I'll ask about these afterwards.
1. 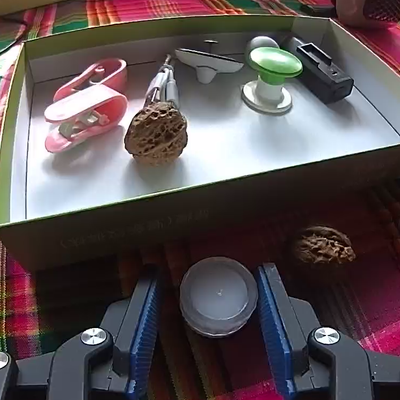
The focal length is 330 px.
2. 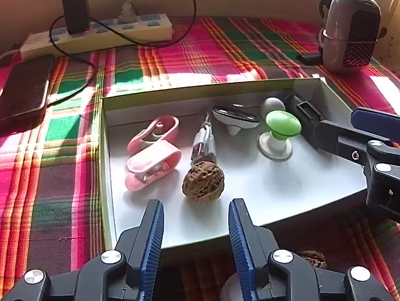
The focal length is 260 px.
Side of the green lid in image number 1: right.
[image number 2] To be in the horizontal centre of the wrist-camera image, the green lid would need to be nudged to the left.
